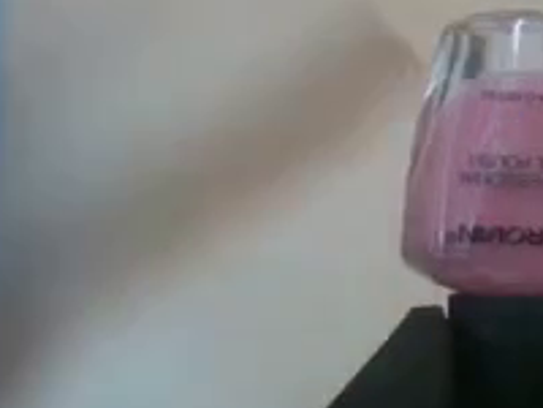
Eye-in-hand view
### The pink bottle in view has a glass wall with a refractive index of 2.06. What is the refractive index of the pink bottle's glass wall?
The refractive index of its glass wall is 2.06.

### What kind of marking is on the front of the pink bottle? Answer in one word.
Lettering

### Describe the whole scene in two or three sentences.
A pink bottle with clear, glassy edges and dark upside-down lettering is at the right edge of the photo, partly cut off. Black gripper parts show below it in the bottom right corner. The rest of the view is a blurry, pale background with a soft brownish diagonal band across it.

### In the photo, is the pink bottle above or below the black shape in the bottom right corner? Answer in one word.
Above

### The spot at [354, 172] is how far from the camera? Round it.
25 cm

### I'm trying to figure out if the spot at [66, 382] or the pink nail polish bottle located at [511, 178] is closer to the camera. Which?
the pink nail polish bottle located at [511, 178]

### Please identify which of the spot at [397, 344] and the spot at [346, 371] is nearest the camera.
the spot at [397, 344]

